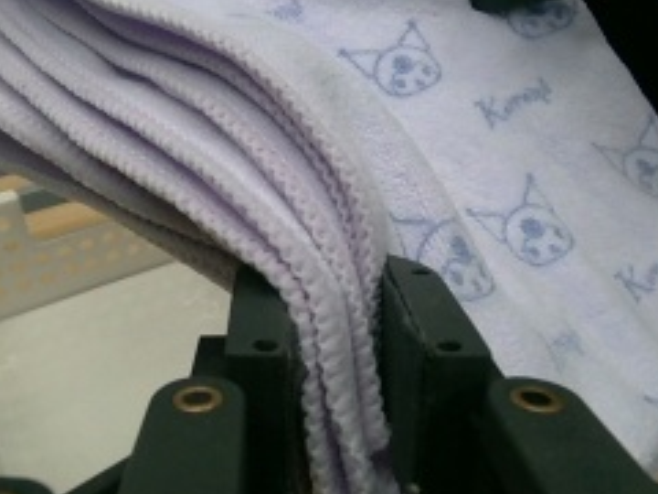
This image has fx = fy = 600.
- the surface at <440, 122> distance to camera: 173 mm
- nearer the camera, the surface at <563, 166> or the surface at <289, 336>: the surface at <289, 336>
- camera range to the surface at <557, 201>: 176 mm
- camera-nearest of the surface at <335, 358> and the surface at <396, 242>: the surface at <335, 358>
- the surface at <50, 124> camera depth: 103 mm
